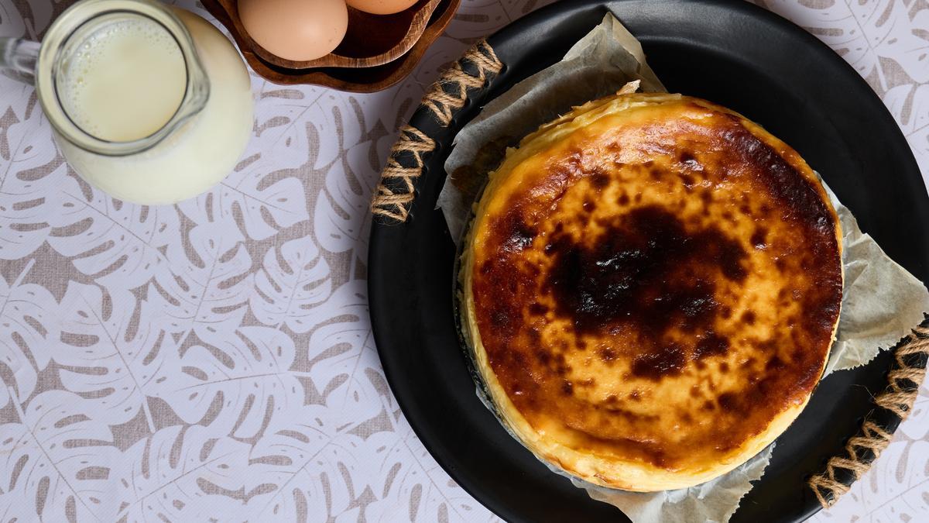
### How far off is the caramelized crust from whoever took this picture? Roughly is fine.
22 inches.

### I'd like the distance from the camera to the braided jute rope seen at <423, 144>. Roughly is fine.
23 inches.

### Compute the depth of the spot at <681, 172> in camera coordinates. Roughly is fine.
22 inches.

### Please tell me the depth of the spot at <498, 292> as seen from the camera. Roughly is fine.
22 inches.

